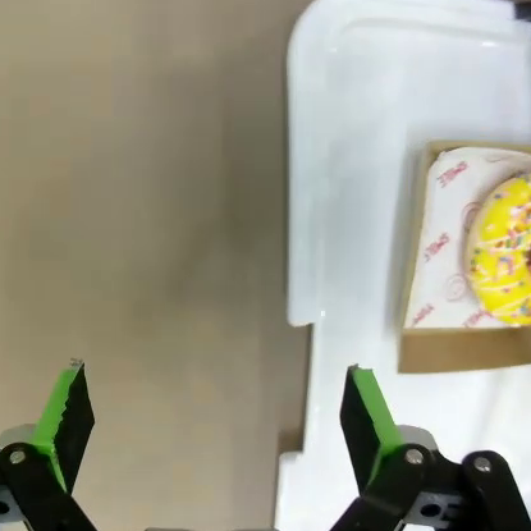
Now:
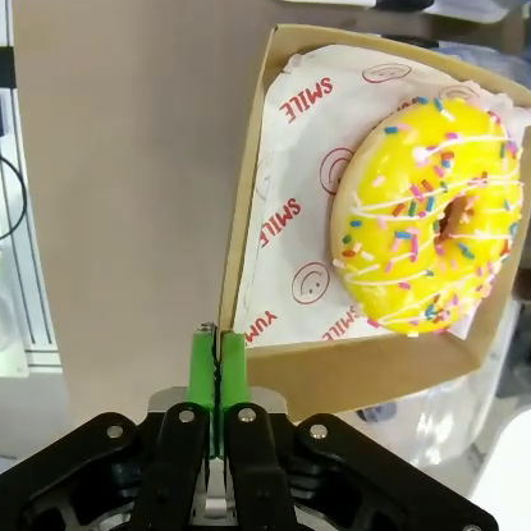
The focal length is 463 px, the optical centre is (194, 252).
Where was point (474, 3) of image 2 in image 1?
out of view
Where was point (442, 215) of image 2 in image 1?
moved
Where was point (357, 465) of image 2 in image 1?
on the gripper
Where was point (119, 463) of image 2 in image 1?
on the gripper
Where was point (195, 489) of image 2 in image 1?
on the gripper
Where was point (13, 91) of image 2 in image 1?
out of view
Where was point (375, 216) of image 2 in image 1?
moved
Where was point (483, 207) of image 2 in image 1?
moved
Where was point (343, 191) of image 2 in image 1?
moved
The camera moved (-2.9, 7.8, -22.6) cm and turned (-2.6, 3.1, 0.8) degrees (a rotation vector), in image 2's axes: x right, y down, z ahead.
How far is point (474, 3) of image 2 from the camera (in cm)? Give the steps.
In image 1: out of view, so can't triangulate
Depth by eye ≈ 39.3 cm
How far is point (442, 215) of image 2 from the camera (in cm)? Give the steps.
In image 1: it moved, so can't triangulate
Depth by eye ≈ 14.8 cm
